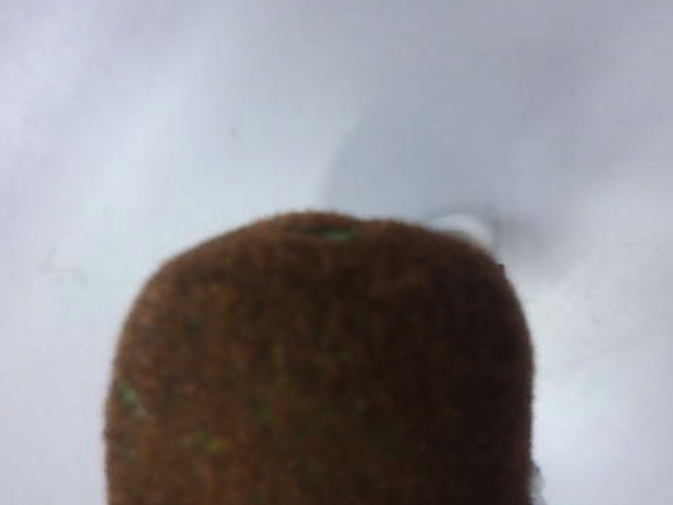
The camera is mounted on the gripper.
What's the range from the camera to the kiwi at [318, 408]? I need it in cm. Approx. 6.7 centimetres.
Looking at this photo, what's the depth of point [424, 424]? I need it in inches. Approx. 2.7 inches.
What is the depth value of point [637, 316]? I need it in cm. Approx. 18.7 centimetres.
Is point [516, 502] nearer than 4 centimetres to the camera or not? No.
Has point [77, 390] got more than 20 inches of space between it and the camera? No.
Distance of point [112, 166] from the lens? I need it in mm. Approx. 210 millimetres.
